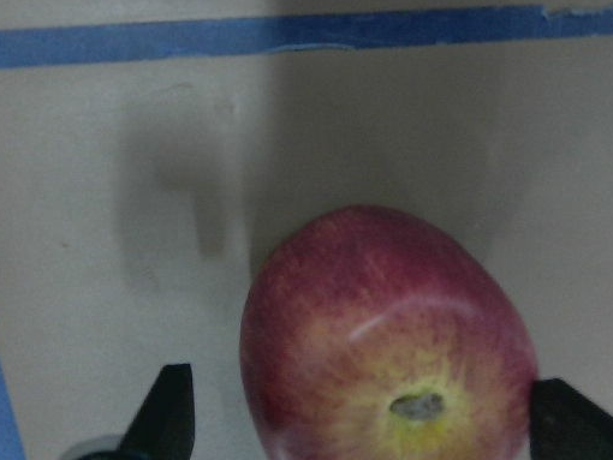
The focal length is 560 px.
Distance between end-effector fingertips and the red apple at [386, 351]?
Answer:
about 1.4 inches
